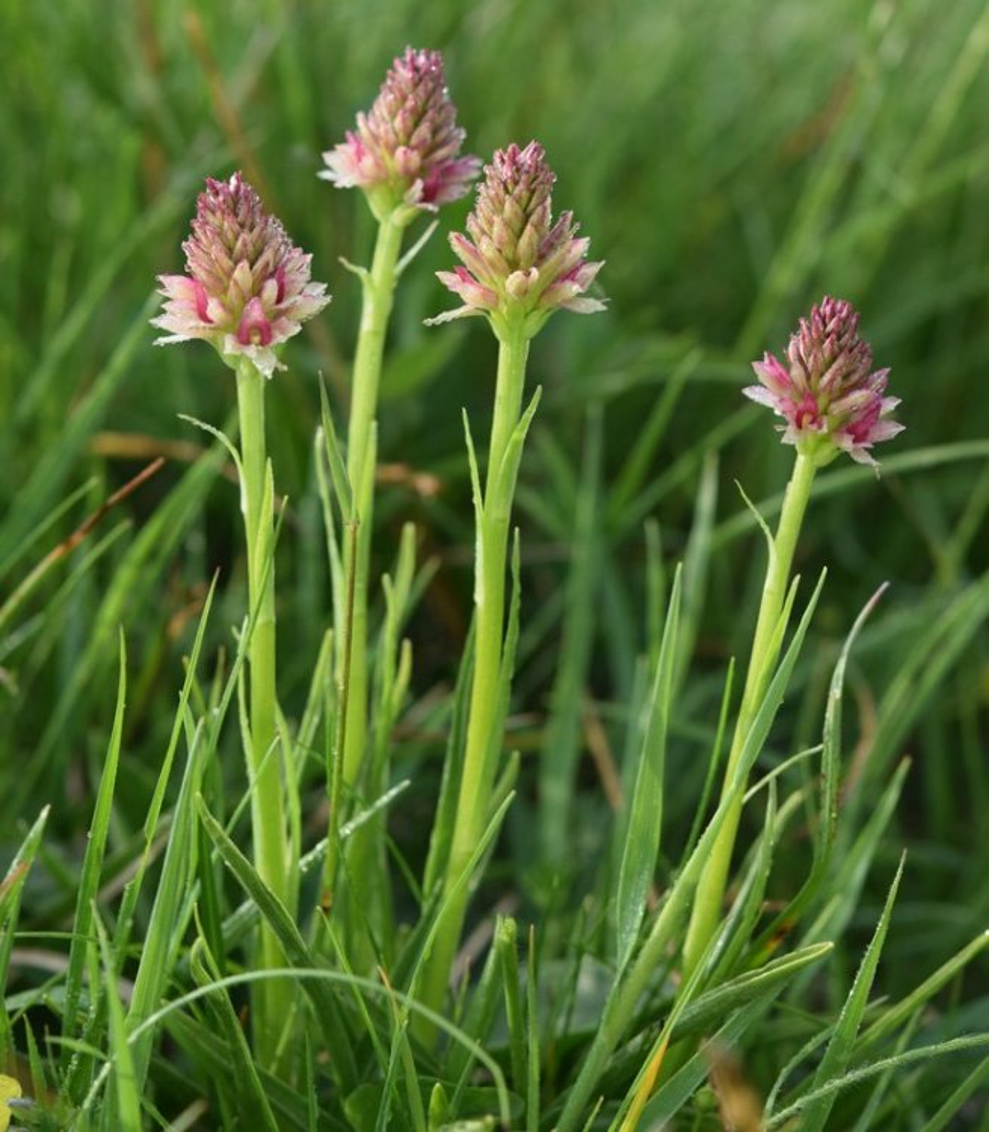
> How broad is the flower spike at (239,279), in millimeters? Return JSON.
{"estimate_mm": 21}
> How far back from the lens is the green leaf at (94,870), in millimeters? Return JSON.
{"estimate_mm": 317}
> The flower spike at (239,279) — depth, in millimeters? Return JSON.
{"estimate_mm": 303}
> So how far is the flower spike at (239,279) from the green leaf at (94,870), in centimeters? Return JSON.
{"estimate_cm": 8.1}
